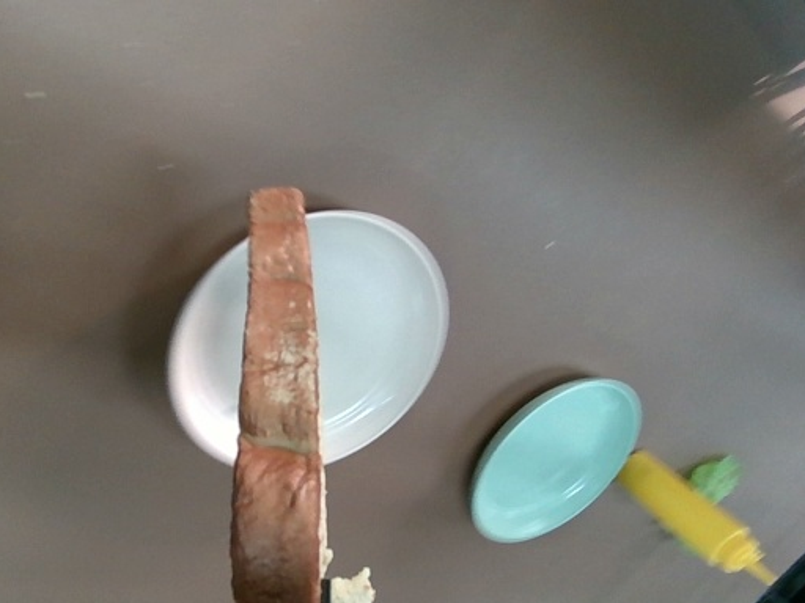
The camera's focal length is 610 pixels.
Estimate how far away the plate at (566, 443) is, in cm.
61.3
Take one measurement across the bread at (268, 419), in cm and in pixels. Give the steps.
Physical size ≈ 1.7 cm
Edges: (239, 419), (318, 419)
Size in the image = 318 - 239 = 79 px
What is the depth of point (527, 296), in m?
0.51
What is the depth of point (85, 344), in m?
0.38
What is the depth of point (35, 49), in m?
0.29
